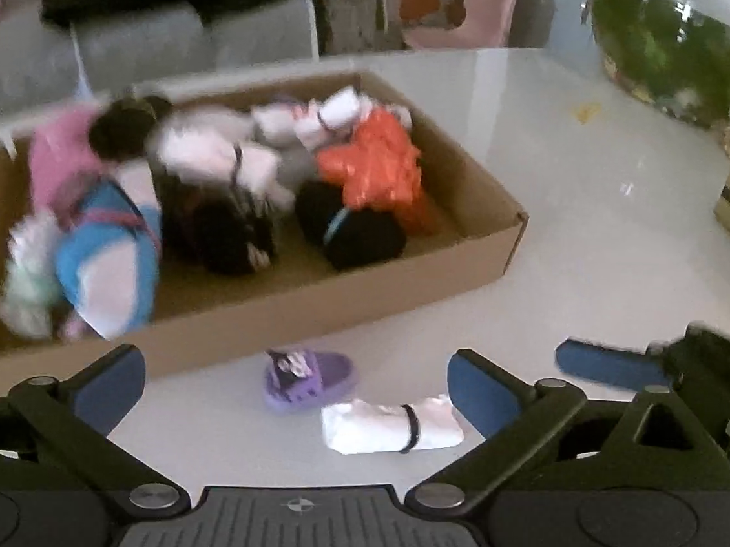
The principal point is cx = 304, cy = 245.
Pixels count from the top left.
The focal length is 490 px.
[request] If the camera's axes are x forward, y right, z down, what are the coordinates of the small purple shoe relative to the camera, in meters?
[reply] 0.214, 0.004, 0.061
